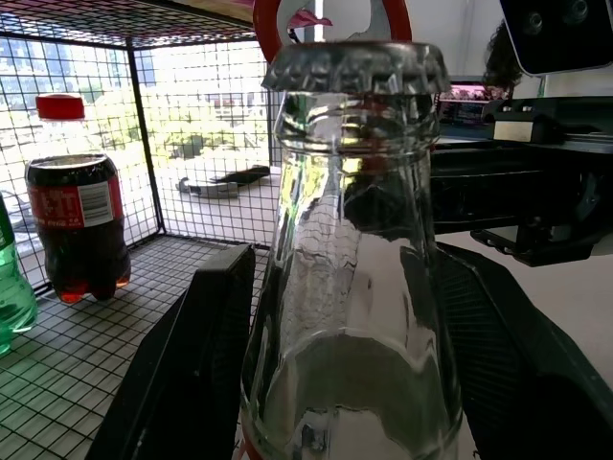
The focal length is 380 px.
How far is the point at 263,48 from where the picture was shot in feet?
0.31

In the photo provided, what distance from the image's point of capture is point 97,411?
0.665ft

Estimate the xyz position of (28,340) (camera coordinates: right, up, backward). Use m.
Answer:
(-0.191, -0.076, -0.256)

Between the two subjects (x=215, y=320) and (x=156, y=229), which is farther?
(x=156, y=229)

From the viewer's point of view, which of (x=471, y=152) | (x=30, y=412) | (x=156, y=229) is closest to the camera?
(x=471, y=152)

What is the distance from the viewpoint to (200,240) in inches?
16.42

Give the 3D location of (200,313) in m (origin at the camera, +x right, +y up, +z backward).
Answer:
(-0.019, -0.015, -0.067)

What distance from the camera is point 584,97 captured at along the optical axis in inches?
4.63

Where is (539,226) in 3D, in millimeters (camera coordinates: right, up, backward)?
(76, 1, -122)

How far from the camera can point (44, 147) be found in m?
0.27

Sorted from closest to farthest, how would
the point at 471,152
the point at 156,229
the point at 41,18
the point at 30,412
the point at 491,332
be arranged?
the point at 491,332
the point at 471,152
the point at 30,412
the point at 41,18
the point at 156,229

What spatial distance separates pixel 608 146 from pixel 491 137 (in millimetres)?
36

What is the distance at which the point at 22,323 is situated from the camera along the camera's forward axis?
25.4 cm

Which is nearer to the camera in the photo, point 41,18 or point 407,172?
point 407,172

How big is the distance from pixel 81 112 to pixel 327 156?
27.3 centimetres

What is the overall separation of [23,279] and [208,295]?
10.07 inches

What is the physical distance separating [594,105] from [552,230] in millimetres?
40

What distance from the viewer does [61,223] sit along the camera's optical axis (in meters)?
0.27

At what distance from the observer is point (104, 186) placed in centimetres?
27.9

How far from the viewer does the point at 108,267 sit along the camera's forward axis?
29.8cm

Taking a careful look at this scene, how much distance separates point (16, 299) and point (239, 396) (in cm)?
24.9

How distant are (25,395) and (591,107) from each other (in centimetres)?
29.8

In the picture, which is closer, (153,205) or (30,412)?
(30,412)
